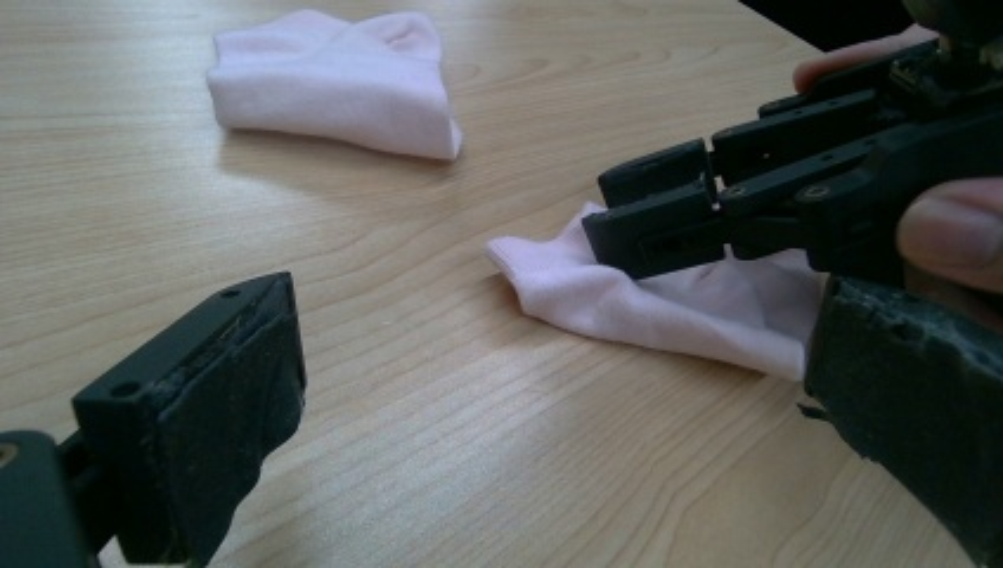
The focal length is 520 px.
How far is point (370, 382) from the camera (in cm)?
13.4
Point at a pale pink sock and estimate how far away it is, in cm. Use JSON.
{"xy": [318, 76], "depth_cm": 17.6}
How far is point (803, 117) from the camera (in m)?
0.162
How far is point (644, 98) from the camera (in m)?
0.297
